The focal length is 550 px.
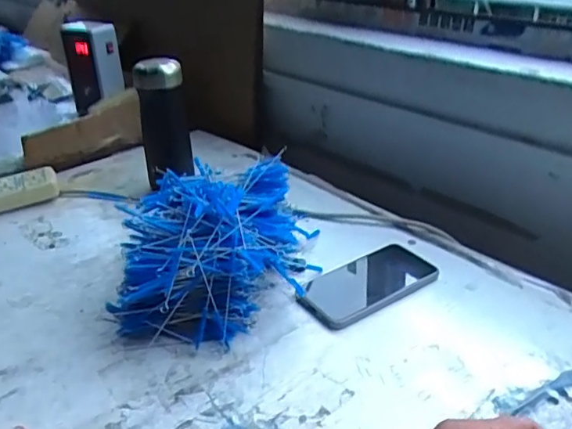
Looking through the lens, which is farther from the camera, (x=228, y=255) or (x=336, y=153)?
(x=336, y=153)

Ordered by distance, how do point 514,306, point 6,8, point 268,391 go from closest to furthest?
point 268,391, point 514,306, point 6,8

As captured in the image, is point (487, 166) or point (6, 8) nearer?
point (487, 166)

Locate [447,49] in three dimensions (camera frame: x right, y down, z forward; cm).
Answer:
(25.0, -25.6, 87.2)

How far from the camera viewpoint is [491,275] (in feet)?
2.251

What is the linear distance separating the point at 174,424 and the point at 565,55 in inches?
25.10

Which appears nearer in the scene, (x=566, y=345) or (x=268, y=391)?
(x=268, y=391)

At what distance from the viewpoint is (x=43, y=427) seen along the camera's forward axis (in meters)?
0.486

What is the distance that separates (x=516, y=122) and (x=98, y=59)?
0.748 meters

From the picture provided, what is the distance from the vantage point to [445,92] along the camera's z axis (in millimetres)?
823

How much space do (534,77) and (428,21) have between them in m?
0.233

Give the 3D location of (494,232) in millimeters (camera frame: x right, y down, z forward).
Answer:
(325, 29, 880)

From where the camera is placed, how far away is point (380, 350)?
567 mm

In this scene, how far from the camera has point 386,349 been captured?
566mm

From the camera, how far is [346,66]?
1066 millimetres

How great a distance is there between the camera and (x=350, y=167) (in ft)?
3.478

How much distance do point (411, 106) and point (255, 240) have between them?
441 mm

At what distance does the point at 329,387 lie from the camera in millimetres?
525

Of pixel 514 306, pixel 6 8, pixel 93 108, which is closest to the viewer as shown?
pixel 514 306

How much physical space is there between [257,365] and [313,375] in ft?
0.186

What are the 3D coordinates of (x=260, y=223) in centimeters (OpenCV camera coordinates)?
(-2.9, 1.0, 61.0)

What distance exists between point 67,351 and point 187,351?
12.6 cm

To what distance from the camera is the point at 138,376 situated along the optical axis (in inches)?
21.03
